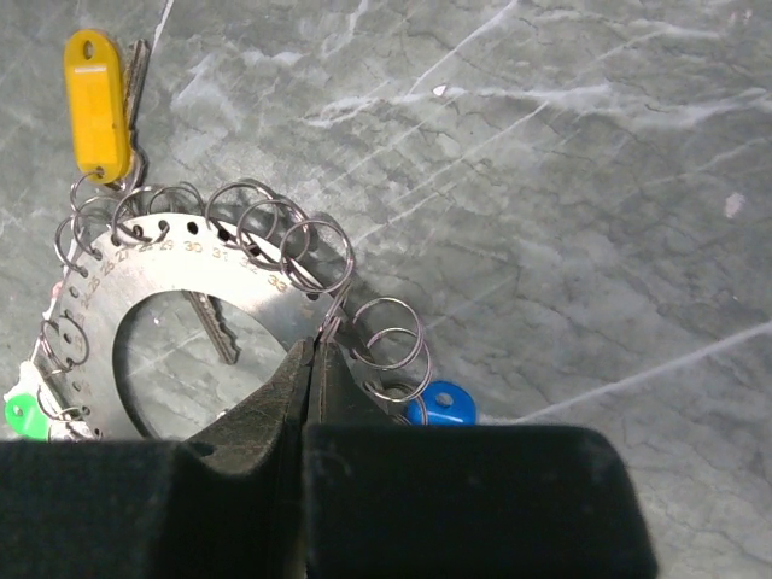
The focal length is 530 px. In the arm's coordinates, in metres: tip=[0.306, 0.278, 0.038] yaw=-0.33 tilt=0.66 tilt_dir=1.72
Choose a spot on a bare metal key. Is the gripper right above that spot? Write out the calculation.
Bare metal key: pixel (211, 323)
Going straight down, the gripper lands at: (346, 323)
Offset right in the image: about -0.051 m
Offset up in the image: about -0.006 m
Image right, in the arm's axes = (cos(yaw), sin(yaw)) = (cos(-0.33), sin(-0.33)) = (0.946, -0.324)
Image up, in the arm's axes = (-sin(yaw), cos(yaw)) = (0.324, 0.946)
Move = offset right * image right + offset up * image up = -0.051 * (0.946, -0.324) + (-0.006) * (0.324, 0.946) = (-0.050, 0.011) m
Target = tip + move = (0.306, 0.278) + (-0.050, 0.011) = (0.256, 0.289) m
Distance to move = sqrt((-0.050)^2 + 0.011^2) = 0.051 m
Lined up (within 0.02 m)? 0.051 >= 0.02, so no
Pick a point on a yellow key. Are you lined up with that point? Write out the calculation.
Yellow key: pixel (94, 105)
Going straight down, the gripper lands at: (346, 323)
Offset right in the image: about -0.086 m
Offset up in the image: about 0.069 m
Image right, in the arm's axes = (cos(yaw), sin(yaw)) = (cos(-0.33), sin(-0.33)) = (0.946, -0.324)
Image up, in the arm's axes = (-sin(yaw), cos(yaw)) = (0.324, 0.946)
Move = offset right * image right + offset up * image up = -0.086 * (0.946, -0.324) + 0.069 * (0.324, 0.946) = (-0.059, 0.093) m
Target = tip + move = (0.306, 0.278) + (-0.059, 0.093) = (0.247, 0.371) m
Distance to move = sqrt((-0.059)^2 + 0.093^2) = 0.110 m
Lined up (within 0.02 m)? 0.110 >= 0.02, so no
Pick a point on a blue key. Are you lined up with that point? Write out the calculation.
Blue key: pixel (442, 404)
Going straight down, the gripper lands at: (346, 323)
Offset right in the image: about 0.032 m
Offset up in the image: about -0.024 m
Image right, in the arm's axes = (cos(yaw), sin(yaw)) = (cos(-0.33), sin(-0.33)) = (0.946, -0.324)
Image up, in the arm's axes = (-sin(yaw), cos(yaw)) = (0.324, 0.946)
Move = offset right * image right + offset up * image up = 0.032 * (0.946, -0.324) + (-0.024) * (0.324, 0.946) = (0.022, -0.033) m
Target = tip + move = (0.306, 0.278) + (0.022, -0.033) = (0.328, 0.245) m
Distance to move = sqrt(0.022^2 + (-0.033)^2) = 0.040 m
Lined up (within 0.02 m)? 0.040 >= 0.02, so no
